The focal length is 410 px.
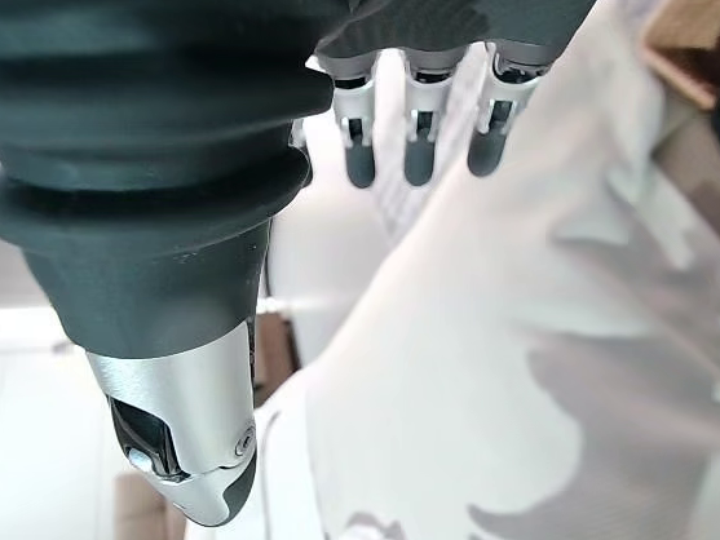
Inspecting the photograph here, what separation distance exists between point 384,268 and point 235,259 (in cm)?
44.4

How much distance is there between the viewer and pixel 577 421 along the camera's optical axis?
309 millimetres

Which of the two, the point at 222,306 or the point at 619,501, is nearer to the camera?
the point at 222,306

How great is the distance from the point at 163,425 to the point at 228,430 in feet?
0.038

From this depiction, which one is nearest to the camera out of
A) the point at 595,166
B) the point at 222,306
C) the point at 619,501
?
the point at 222,306

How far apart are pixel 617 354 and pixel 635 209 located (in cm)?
16.1

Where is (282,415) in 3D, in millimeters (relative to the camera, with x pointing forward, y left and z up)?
(741, 140, -266)

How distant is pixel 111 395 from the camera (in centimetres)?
6.7

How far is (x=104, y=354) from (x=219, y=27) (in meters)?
0.048

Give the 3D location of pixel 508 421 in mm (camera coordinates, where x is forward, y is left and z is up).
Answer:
(339, -125, -127)

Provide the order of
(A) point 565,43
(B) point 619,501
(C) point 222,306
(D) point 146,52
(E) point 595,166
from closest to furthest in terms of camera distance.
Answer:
(D) point 146,52
(C) point 222,306
(A) point 565,43
(B) point 619,501
(E) point 595,166

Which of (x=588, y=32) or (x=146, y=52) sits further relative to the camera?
(x=588, y=32)

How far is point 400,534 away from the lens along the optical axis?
412 millimetres

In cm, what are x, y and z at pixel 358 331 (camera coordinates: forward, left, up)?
(52.9, 0.1, -8.0)

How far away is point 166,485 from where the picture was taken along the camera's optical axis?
2.76 inches

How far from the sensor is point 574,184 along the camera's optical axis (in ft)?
1.272

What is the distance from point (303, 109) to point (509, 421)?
341 mm

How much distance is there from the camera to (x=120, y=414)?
2.68 inches

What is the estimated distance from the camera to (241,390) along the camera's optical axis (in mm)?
76

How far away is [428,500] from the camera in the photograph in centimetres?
38.8

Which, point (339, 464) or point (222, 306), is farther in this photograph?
point (339, 464)

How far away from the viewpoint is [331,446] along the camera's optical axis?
1.859 ft

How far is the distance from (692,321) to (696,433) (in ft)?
0.319
